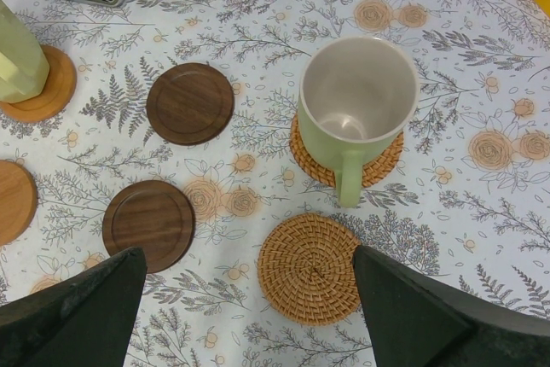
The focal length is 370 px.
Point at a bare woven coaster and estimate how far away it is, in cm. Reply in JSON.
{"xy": [306, 275], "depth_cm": 32.9}
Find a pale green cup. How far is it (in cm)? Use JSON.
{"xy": [359, 83], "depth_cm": 29.9}
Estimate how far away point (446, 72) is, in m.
0.37
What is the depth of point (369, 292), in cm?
13.0
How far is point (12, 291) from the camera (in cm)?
35.3
